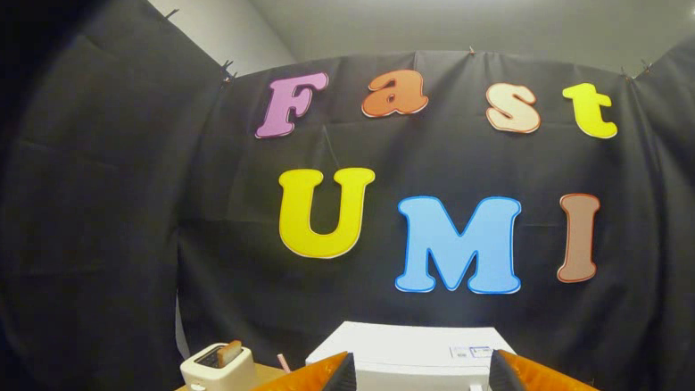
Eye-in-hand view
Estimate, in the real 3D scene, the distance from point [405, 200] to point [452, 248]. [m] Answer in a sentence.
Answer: Point [405, 200] and point [452, 248] sit about 0.207 m from each other.
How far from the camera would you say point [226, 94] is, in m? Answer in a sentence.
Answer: The distance between the lens and point [226, 94] is 1.194 m.
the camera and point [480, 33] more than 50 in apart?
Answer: yes
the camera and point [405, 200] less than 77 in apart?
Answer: yes
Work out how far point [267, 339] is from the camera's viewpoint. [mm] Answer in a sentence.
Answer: Relative to the camera, point [267, 339] sits at a depth of 834 mm.
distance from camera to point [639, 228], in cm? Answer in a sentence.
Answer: The depth of point [639, 228] is 55.8 cm.
